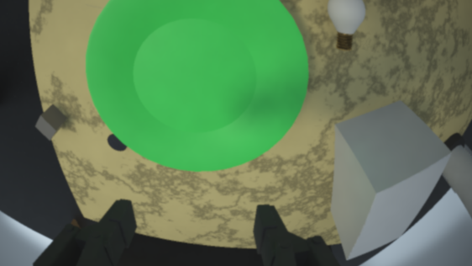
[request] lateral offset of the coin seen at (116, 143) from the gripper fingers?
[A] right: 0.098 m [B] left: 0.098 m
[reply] B
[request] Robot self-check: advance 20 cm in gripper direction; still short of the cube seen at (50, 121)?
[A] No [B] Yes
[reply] A
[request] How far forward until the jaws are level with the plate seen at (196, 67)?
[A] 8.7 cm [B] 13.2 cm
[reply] A
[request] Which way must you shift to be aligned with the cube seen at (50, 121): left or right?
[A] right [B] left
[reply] B
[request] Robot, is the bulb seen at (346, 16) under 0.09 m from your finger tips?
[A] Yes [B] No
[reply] B
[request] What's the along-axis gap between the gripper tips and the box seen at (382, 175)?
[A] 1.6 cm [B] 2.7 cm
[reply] B
